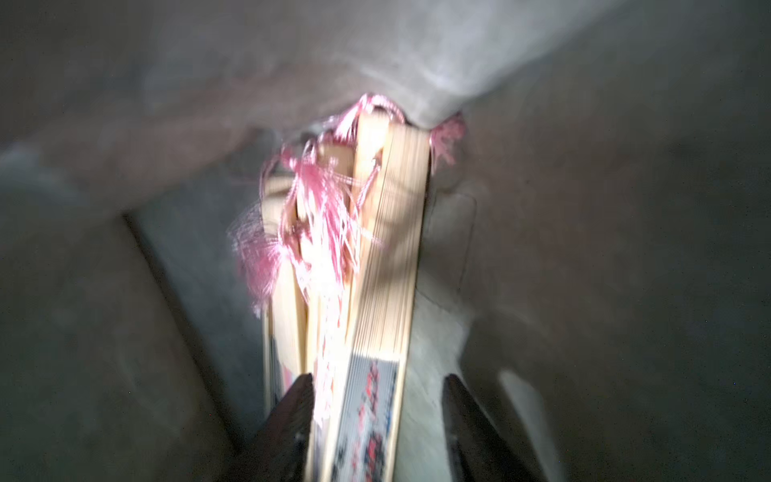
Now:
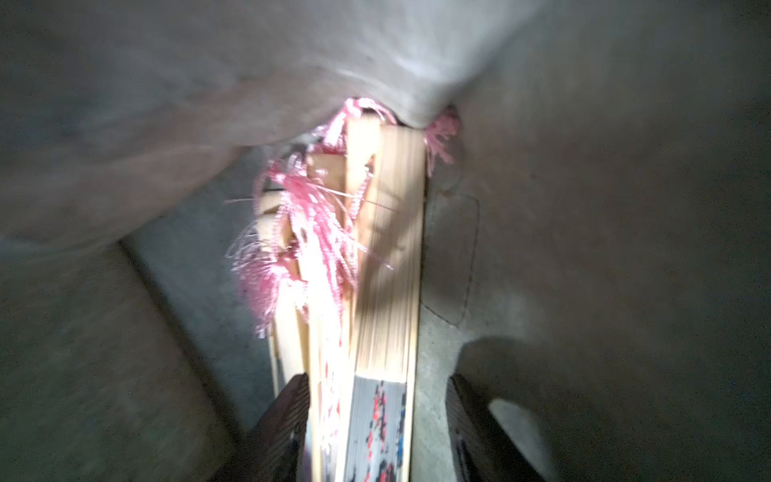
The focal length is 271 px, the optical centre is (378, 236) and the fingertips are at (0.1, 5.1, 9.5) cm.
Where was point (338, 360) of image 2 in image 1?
[336, 339]
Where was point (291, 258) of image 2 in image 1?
[295, 240]
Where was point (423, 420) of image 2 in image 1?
[411, 395]
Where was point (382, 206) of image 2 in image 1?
[386, 197]
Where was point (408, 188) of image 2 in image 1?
[412, 183]
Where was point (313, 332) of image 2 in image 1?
[313, 312]
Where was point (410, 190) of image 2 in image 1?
[414, 185]
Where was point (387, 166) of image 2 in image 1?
[393, 161]
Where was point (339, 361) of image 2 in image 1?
[336, 341]
